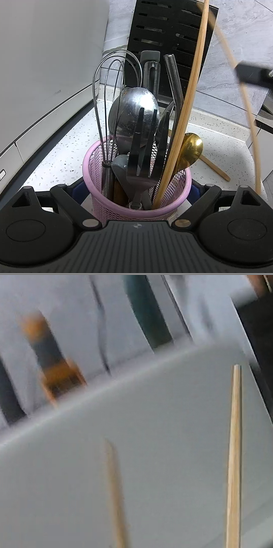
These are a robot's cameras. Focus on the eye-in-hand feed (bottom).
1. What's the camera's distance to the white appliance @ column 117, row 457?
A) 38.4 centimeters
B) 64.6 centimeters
A
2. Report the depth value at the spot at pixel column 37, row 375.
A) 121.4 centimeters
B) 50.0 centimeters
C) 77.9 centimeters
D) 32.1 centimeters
B
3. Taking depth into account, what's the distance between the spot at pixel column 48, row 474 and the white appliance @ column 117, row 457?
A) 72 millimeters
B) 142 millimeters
A
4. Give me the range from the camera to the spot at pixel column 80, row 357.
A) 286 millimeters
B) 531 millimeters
B
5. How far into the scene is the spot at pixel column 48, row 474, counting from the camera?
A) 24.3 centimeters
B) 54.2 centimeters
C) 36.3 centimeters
C
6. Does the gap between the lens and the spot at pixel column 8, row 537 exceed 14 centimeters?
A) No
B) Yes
B
